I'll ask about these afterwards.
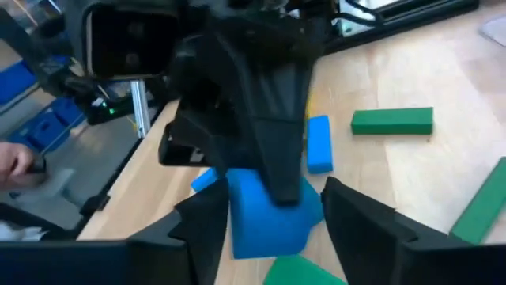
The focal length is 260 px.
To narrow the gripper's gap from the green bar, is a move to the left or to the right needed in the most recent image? Right.
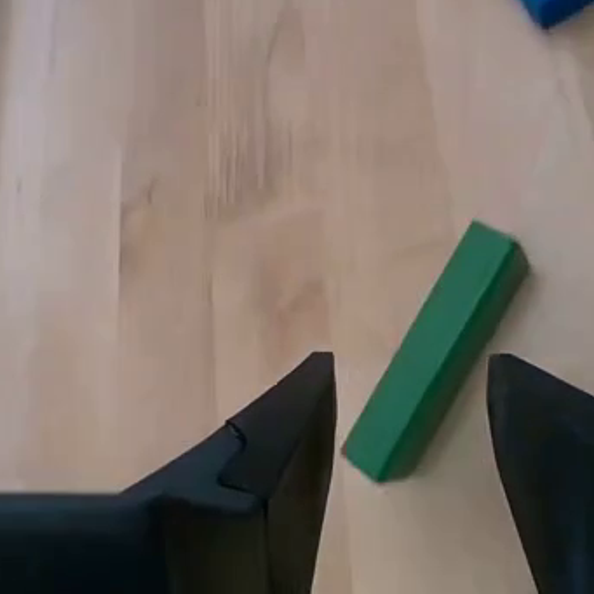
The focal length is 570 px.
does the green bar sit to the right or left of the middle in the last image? Right.
